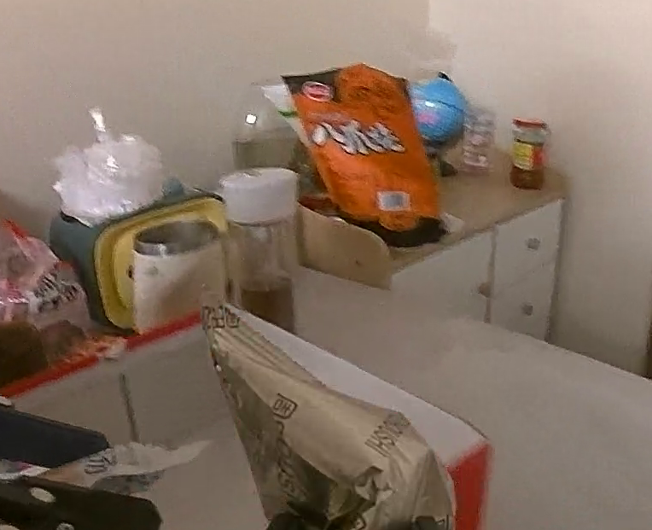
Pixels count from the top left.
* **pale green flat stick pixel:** Not visible
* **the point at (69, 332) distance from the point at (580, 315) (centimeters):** 103
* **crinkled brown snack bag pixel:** (323, 455)
